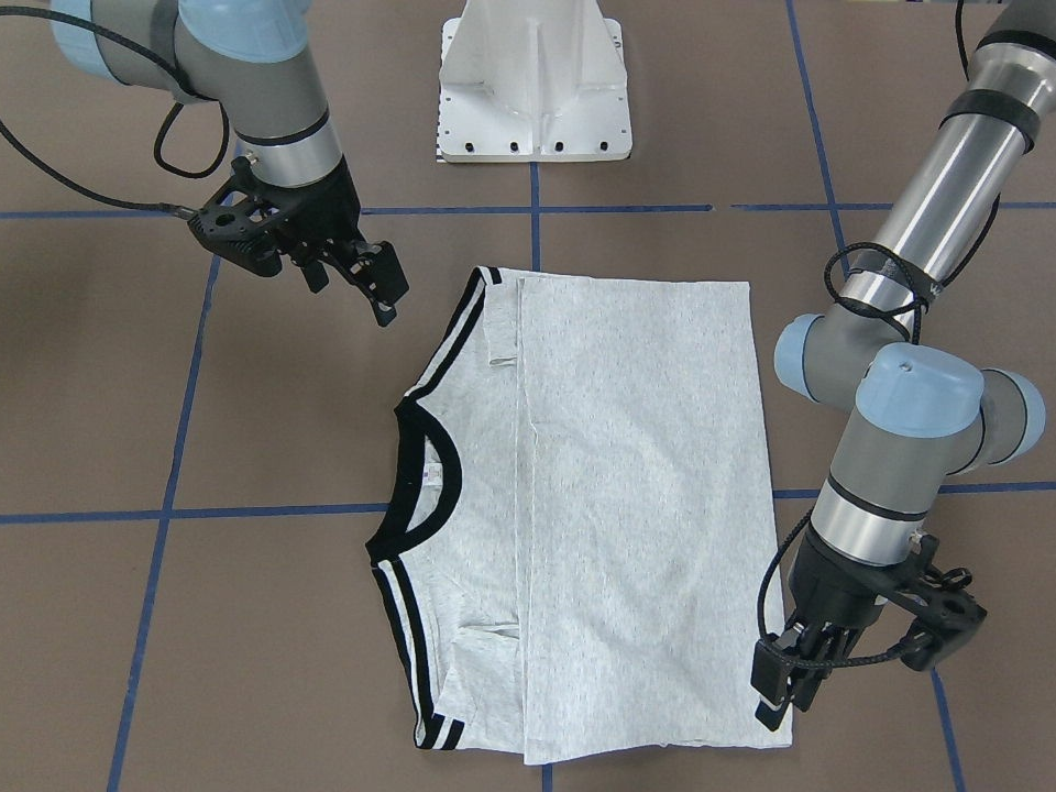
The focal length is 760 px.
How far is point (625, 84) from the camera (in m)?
1.074
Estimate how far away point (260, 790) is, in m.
0.706
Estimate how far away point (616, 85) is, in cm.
107.2
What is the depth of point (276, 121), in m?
0.567
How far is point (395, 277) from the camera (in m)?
0.708
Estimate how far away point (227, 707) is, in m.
0.732
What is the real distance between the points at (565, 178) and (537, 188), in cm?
4.1
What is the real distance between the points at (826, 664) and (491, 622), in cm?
33.0
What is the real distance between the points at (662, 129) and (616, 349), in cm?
36.9
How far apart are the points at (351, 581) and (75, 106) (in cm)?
78.0
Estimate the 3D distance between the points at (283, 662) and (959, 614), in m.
0.616
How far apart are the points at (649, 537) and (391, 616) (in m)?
0.280
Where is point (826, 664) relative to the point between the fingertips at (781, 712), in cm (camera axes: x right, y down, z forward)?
3.3, -4.8, -1.9
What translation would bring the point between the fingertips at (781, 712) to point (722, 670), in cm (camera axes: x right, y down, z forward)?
-3.4, 0.0, 10.4
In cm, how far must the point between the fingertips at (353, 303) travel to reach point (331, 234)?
12.7
